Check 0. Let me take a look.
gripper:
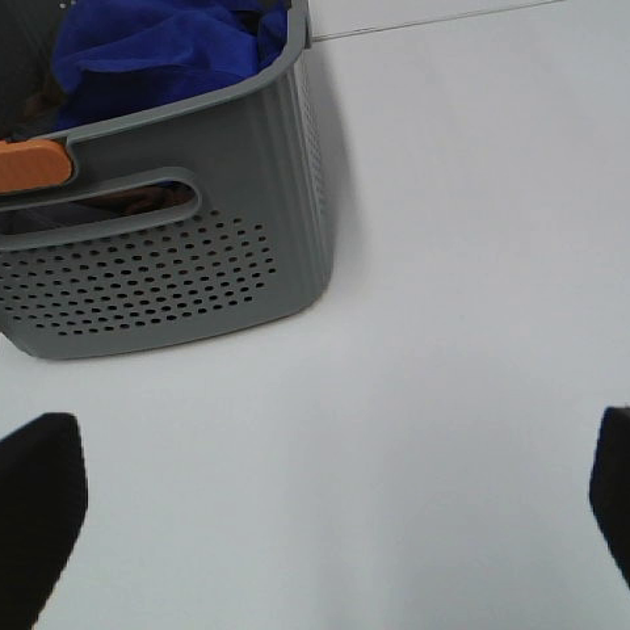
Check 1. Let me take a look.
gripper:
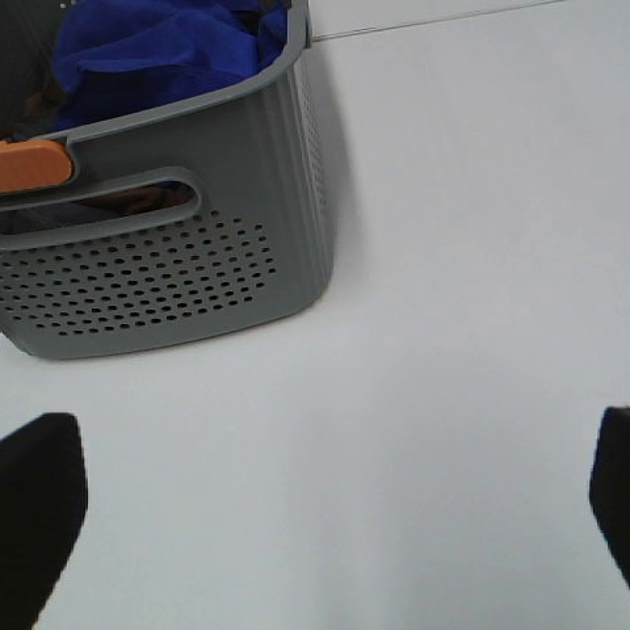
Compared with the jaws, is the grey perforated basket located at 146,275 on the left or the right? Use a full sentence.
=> The grey perforated basket located at 146,275 lies to the gripper's left.
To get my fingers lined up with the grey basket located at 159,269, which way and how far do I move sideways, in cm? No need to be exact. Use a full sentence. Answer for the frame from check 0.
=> Relative to the jaws, the side-to-side position of the grey basket located at 159,269 is 10 cm left.
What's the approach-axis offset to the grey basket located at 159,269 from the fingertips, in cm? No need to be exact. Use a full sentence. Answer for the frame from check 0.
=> Measured along the approach axis, the fingertips are short of the grey basket located at 159,269 by 26 cm.
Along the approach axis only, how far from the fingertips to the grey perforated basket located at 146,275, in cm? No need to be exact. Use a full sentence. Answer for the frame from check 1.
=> Moving straight along its axis, the tool tip reaches the level of the grey perforated basket located at 146,275 after 26 cm.
